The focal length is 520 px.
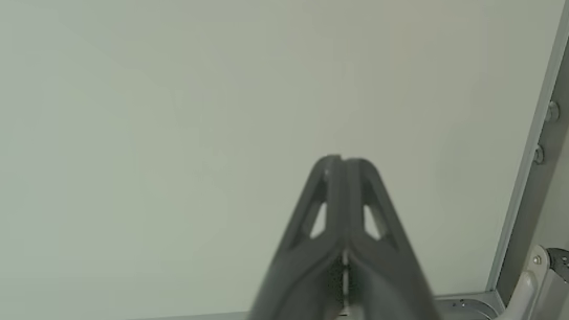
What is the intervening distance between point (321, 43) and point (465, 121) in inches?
10.56

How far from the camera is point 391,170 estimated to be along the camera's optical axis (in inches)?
33.12

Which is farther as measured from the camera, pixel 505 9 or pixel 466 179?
pixel 466 179

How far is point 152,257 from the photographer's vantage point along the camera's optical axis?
0.920m

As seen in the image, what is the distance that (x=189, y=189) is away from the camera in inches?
33.12

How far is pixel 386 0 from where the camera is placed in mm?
677

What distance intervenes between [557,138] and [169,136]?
0.648 metres

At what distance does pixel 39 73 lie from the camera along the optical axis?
2.349 ft

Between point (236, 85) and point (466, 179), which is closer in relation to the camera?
point (236, 85)

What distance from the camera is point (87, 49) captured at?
27.57 inches

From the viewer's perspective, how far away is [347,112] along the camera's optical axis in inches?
30.58

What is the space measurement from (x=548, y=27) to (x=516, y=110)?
138 mm

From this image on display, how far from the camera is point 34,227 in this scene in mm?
869

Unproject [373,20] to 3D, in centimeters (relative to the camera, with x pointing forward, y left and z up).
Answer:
(69.3, -12.3, 19.3)

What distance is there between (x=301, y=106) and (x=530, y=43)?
0.348 metres

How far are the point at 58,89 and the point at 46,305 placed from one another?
0.457 meters

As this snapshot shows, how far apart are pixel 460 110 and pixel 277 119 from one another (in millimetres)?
284

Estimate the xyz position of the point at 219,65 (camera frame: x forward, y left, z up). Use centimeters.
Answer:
(72.4, 9.0, 13.3)

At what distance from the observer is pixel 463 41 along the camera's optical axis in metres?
0.713

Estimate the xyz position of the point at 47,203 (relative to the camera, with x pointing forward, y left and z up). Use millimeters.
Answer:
(841, 369, -67)
